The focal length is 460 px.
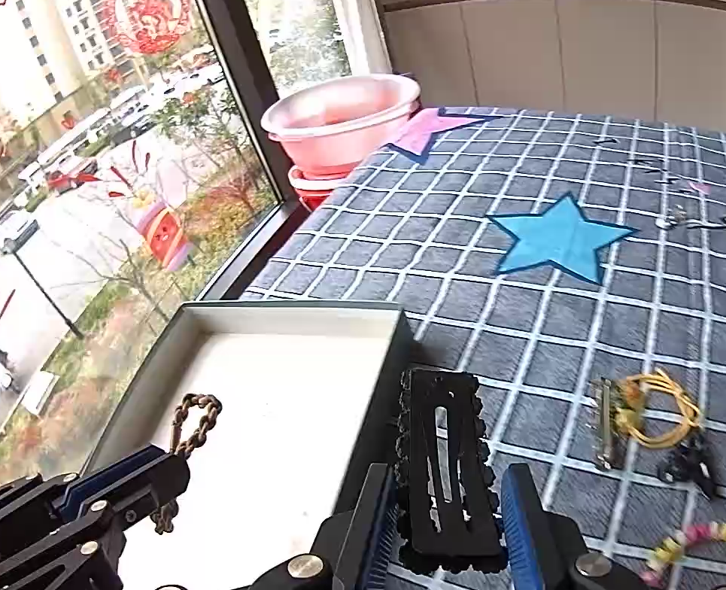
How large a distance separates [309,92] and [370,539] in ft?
4.337

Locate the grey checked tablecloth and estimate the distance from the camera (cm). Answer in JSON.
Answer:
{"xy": [722, 317], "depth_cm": 24.4}

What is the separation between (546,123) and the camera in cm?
53.8

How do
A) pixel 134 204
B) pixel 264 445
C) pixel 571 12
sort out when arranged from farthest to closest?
pixel 571 12, pixel 134 204, pixel 264 445

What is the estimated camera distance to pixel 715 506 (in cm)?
16.8

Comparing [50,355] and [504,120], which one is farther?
[50,355]

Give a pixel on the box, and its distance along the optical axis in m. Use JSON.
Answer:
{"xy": [278, 392], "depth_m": 0.319}

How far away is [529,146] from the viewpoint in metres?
0.493

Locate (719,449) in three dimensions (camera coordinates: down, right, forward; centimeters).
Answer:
(8.1, 19.5, 18.9)

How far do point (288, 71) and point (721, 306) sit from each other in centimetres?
135.2

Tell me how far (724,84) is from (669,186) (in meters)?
1.052

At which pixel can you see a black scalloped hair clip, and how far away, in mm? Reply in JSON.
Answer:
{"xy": [448, 467], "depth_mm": 123}

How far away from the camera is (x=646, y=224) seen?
341mm

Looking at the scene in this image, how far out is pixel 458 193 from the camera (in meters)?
0.451

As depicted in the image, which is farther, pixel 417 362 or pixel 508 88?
pixel 508 88

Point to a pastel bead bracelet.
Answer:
(707,558)

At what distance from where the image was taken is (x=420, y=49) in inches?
53.36

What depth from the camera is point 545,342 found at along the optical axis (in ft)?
0.933

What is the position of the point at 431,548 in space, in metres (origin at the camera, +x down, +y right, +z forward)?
(0.065, 0.016, 0.106)

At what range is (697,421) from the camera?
202 mm

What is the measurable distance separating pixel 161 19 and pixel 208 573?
1.160m
